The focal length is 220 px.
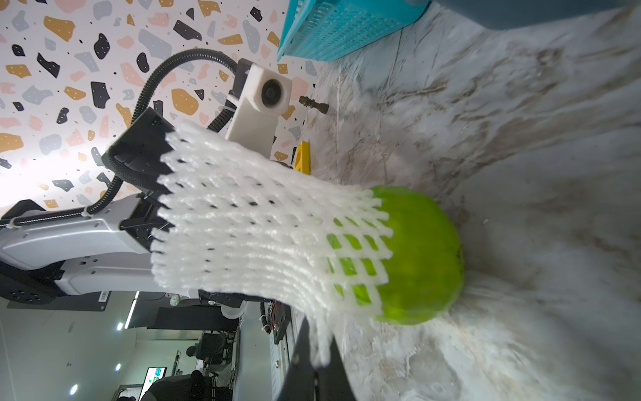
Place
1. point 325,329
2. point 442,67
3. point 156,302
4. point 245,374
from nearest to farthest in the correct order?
point 325,329, point 442,67, point 245,374, point 156,302

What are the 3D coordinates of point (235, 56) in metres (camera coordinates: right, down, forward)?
(-0.202, -0.333, 0.563)

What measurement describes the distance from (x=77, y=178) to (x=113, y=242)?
51.3 cm

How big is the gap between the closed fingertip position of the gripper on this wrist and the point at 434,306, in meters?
0.056

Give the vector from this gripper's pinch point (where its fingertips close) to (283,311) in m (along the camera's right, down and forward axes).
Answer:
(-0.055, 0.126, 0.286)

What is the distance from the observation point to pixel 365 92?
0.288m

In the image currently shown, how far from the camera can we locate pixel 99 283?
33.9cm

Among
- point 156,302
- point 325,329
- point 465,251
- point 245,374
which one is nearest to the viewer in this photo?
point 325,329

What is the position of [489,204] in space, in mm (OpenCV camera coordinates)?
(94, 2, 122)

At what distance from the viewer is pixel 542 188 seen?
0.102 m

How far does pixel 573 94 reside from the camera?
9.9 centimetres

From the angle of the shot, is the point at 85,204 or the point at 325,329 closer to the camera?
the point at 325,329

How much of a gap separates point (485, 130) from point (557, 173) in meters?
0.044

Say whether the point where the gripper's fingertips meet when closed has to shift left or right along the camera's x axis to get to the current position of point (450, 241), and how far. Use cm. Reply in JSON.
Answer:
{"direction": "right", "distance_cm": 6.6}

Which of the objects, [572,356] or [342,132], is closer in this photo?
[572,356]

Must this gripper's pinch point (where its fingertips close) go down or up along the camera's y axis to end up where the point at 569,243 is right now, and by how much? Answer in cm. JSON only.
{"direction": "up", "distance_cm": 3.4}

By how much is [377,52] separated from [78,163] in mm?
762

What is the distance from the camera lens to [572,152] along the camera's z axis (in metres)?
0.095

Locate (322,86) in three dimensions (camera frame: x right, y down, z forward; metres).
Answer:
(0.014, -0.224, 0.479)

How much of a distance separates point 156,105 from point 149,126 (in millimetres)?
484

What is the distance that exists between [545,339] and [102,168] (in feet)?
2.769

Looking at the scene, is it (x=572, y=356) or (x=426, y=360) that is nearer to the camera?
(x=572, y=356)

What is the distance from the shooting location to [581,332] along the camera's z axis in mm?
83

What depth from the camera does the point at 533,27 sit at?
0.119 meters

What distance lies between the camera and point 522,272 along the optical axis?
0.102 meters

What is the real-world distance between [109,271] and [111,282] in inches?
0.85

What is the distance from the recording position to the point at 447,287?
0.342 feet
